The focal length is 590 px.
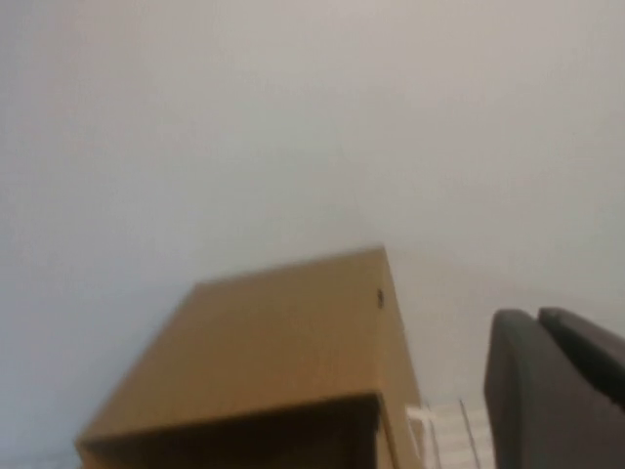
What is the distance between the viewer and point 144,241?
823 millimetres

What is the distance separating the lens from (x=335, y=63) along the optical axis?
2.289ft

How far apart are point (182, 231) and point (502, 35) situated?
1.533 ft

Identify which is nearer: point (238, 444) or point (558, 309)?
point (238, 444)

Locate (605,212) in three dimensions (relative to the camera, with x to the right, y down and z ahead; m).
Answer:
(0.365, -0.035, 0.722)

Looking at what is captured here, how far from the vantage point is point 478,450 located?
0.756 metres

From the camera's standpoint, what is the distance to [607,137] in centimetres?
69.0

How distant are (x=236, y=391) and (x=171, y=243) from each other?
0.331m

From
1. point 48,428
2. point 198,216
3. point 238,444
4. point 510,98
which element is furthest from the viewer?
point 48,428

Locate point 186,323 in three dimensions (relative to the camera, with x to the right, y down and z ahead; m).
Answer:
(-0.147, 0.103, 0.734)

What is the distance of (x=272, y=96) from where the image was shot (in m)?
0.722

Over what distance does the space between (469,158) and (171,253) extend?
417mm

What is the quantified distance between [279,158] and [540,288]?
1.234ft

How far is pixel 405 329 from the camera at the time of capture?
819 mm

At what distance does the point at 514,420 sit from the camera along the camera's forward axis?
0.331 ft

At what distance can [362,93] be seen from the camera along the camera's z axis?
2.318 feet

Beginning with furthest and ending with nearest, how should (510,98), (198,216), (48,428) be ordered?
1. (48,428)
2. (198,216)
3. (510,98)

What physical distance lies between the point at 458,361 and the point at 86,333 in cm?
54.8

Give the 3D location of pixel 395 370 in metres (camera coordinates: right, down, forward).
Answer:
(0.093, 0.132, 0.603)

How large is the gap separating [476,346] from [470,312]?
0.054 m

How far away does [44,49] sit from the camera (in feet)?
2.427

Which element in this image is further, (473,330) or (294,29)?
(473,330)
